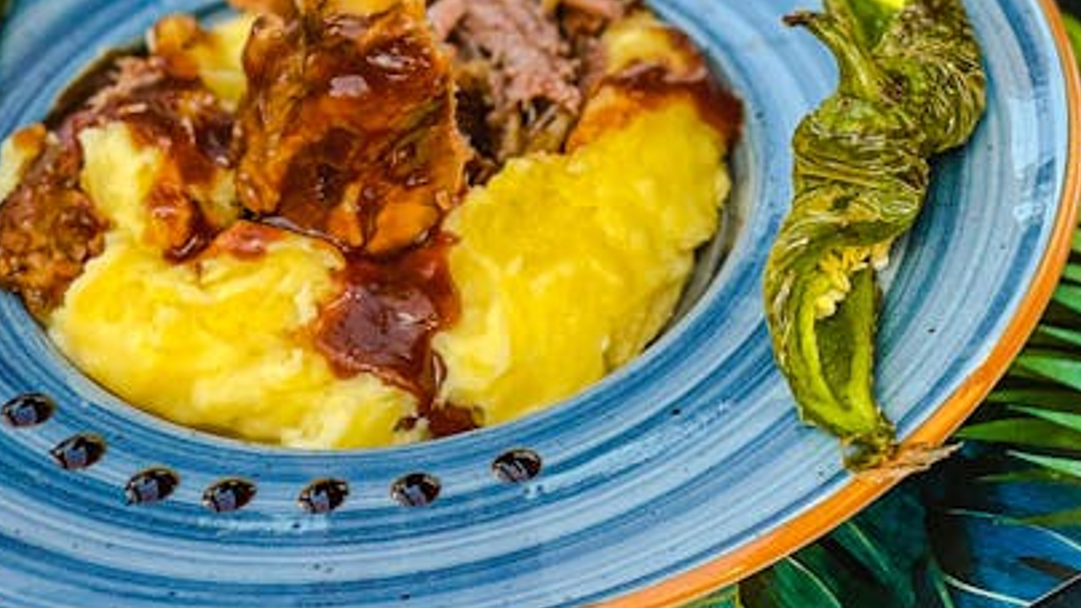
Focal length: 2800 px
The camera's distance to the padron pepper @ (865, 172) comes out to 57.6 centimeters.
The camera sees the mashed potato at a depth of 59.2 centimeters.
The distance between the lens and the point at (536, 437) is 55.7 centimeters.
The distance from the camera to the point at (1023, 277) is 55.2 centimeters.
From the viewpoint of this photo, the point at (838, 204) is 57.2 centimeters away.
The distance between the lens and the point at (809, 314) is 54.6 centimeters.
